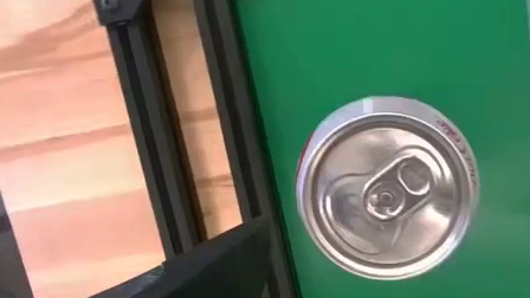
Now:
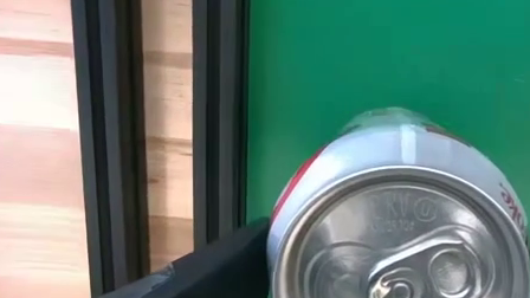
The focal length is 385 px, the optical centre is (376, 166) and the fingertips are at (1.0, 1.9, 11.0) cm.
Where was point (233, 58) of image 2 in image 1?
[246, 98]
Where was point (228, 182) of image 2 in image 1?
[265, 198]
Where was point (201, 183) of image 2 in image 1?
[245, 204]
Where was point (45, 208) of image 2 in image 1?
[132, 256]
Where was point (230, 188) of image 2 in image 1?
[267, 202]
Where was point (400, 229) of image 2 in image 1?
[375, 157]
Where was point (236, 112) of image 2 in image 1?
[258, 141]
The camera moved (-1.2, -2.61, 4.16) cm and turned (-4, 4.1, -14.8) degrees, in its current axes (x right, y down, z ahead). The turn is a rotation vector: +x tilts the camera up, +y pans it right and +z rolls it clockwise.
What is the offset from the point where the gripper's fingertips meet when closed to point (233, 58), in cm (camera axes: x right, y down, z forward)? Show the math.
Same point in image 1: (246, 98)
Lens distortion: small
Corrected for the turn = (246, 98) rotated by (4, -4.1, 14.8) degrees = (239, 32)
Disparity in y = 32 - 58 = -26 px
Pixels from centre = 32 - 166 = -134 px
Depth = (focal length * move down - pixels from centre * move ahead) / disparity = (385 * (-2.61) - (-134) * 4.16) / (-26) = (-1004.85 - (-557.44)) / (-26) = -447.41 / (-26) = 17.2 cm
Right of the camera = (x - centre x) * depth / focal length = (233 - 376) * 17.2 / 385 = -6.4 cm
Down from the camera = (y - centre y) * depth / focal length = (58 - 166) * 17.2 / 385 = -4.8 cm
Offset = (right, down, depth) - fingertips = (-6.4, -4.8, 17.2) - (1.0, 1.9, 11.0) = (-7.4, -6.7, 6.2) cm
Would closing now pinch that exact spot? no
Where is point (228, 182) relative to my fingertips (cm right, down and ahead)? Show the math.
Same point in image 1: (265, 198)
Lens distortion: small
Corrected for the turn = (265, 198) rotated by (4, -4.1, 14.8) degrees = (234, 138)
Disparity in y = 138 - 182 = -44 px
Pixels from centre = 138 - 166 = -28 px
Depth = (focal length * move down - pixels from centre * move ahead) / disparity = (385 * (-2.61) - (-28) * 4.16) / (-44) = (-1004.85 - (-116.48)) / (-44) = -888.37 / (-44) = 20.2 cm
Right of the camera = (x - centre x) * depth / focal length = (228 - 376) * 20.2 / 385 = -7.8 cm
Down from the camera = (y - centre y) * depth / focal length = (182 - 166) * 20.2 / 385 = 0.8 cm
Offset = (right, down, depth) - fingertips = (-7.8, 0.8, 20.2) - (1.0, 1.9, 11.0) = (-8.8, -1.1, 9.2) cm
Would closing now pinch that exact spot? no
